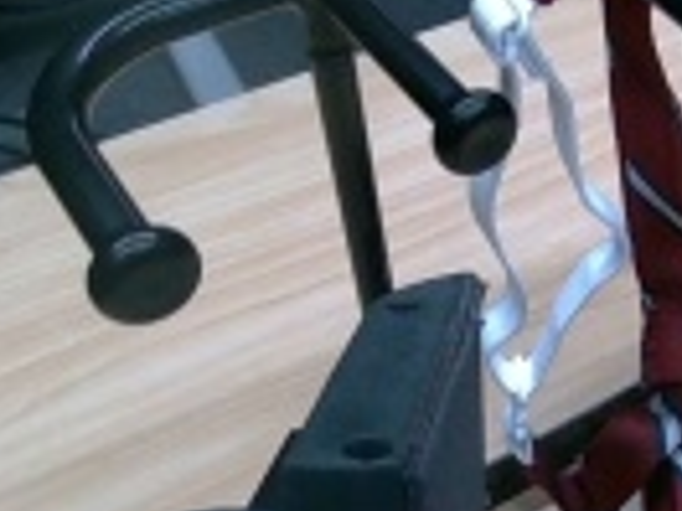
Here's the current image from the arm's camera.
The estimated depth of the white strap seen at (534, 203) from the camera is 0.420 meters.
The distance between the lens and point (291, 379) is 0.376 meters.
The photo places point (7, 110) at a depth of 1.679 meters.
Measured from the camera, point (297, 379) is 0.376 meters away.
The z-distance from the camera to point (369, 178) is 0.218 meters.
The 3D distance between point (286, 327) and the white strap seen at (534, 203) comes to 0.104 meters.
